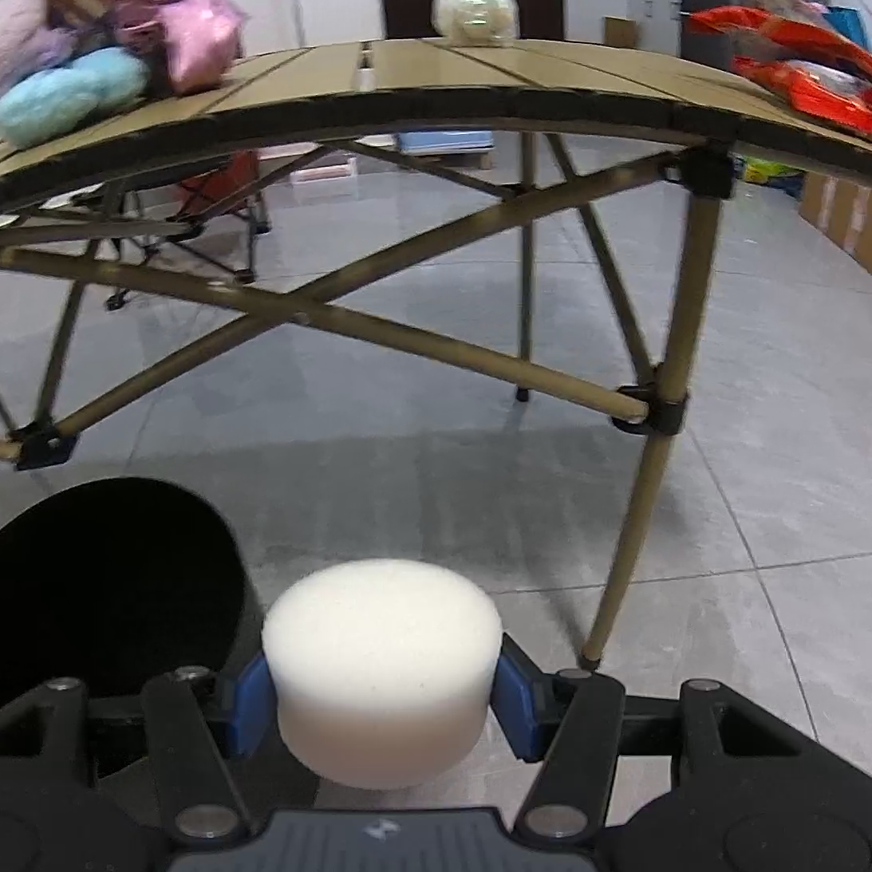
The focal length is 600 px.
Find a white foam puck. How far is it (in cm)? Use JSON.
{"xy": [382, 664], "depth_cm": 11.0}
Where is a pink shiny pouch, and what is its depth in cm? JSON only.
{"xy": [196, 35], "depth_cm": 20.7}
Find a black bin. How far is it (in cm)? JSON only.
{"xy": [88, 585], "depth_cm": 40.9}
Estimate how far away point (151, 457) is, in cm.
80.6
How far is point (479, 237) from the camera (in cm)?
25.8
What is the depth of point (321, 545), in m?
0.673
